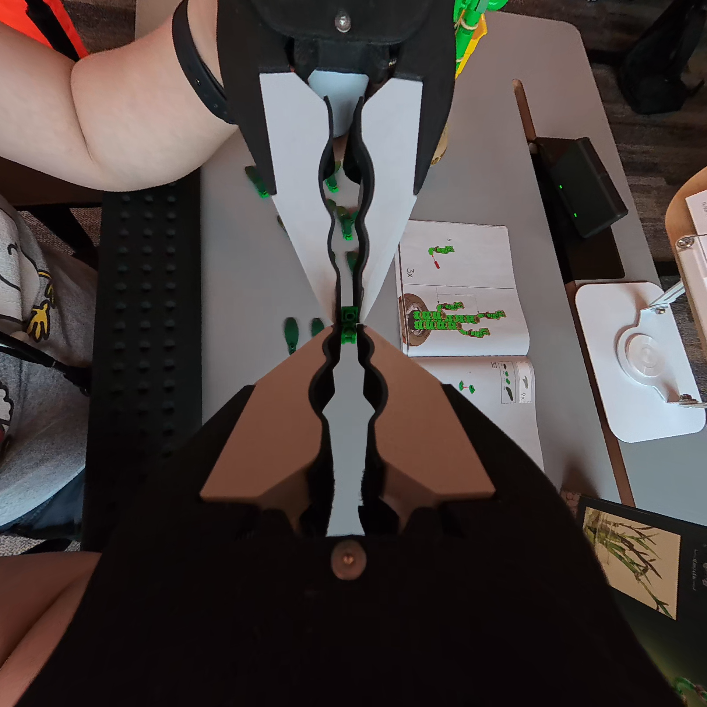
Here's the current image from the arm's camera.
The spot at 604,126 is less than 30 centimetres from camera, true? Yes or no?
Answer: No.
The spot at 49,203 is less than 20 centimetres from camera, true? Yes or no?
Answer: No.
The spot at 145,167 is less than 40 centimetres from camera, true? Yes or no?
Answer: Yes.
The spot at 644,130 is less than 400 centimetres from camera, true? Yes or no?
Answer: Yes.
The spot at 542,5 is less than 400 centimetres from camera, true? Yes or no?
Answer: Yes.
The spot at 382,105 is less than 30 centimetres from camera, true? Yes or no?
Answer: Yes.
